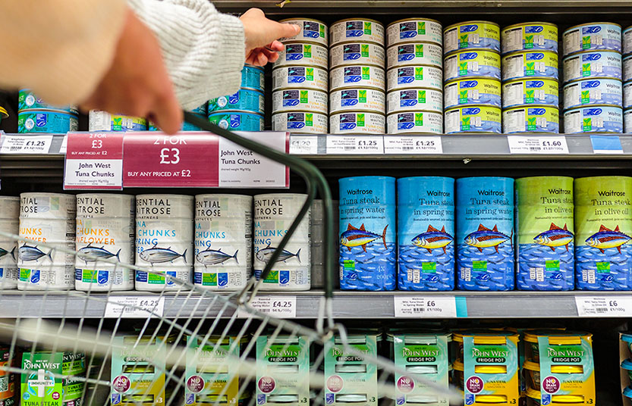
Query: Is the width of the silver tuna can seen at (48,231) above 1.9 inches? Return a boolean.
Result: True
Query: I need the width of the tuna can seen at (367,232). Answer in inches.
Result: The tuna can seen at (367,232) is roughly 3.1 inches across.
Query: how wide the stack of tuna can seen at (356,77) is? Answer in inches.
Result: The width across the stack of tuna can seen at (356,77) works out to 3.2 inches.
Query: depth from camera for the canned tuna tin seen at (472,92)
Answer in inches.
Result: From where the picture was taken, the canned tuna tin seen at (472,92) is about 34.7 inches away.
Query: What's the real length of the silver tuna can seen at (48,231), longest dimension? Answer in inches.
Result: The longest measurement of the silver tuna can seen at (48,231) is around 5.5 inches.
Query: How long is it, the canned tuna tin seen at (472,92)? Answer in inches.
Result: Physically, the canned tuna tin seen at (472,92) is about 3.3 inches in length.
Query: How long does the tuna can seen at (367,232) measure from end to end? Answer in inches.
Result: The longest measurement of the tuna can seen at (367,232) is around 6.4 inches.
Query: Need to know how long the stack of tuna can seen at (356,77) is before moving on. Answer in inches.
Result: End to end, the stack of tuna can seen at (356,77) spans about 6.8 inches.
